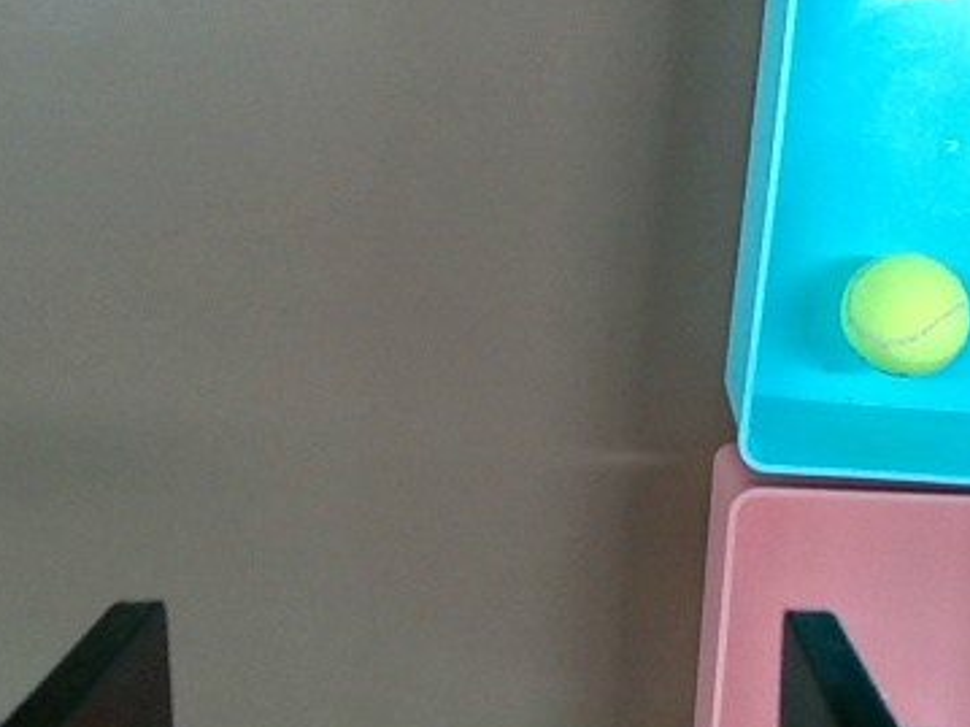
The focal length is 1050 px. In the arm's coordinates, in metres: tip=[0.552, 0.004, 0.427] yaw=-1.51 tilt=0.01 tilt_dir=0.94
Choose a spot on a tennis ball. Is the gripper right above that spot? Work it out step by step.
Tennis ball: at (903, 304)
Spot straight below the gripper: (530, 273)
Error right in the picture ≈ 0.194 m
Error up in the picture ≈ -0.012 m
Picture right, in the arm's axes = (cos(yaw), sin(yaw)) = (cos(-1.51), sin(-1.51)) = (0.061, -0.998)
Picture up, in the arm's axes = (-sin(yaw), cos(yaw)) = (0.998, 0.061)
Move = error right × picture right + error up × picture up = 0.194 × (0.061, -0.998) + (-0.012) × (0.998, 0.061) = (0.000, -0.194) m
Target = tip + move = (0.552, 0.004) + (0.000, -0.194) = (0.552, -0.190) m
Length of the move = √(0.000² + (-0.194)²) = 0.194 m
Lined up (within 0.02 m)? 0.194 ≥ 0.02, so no
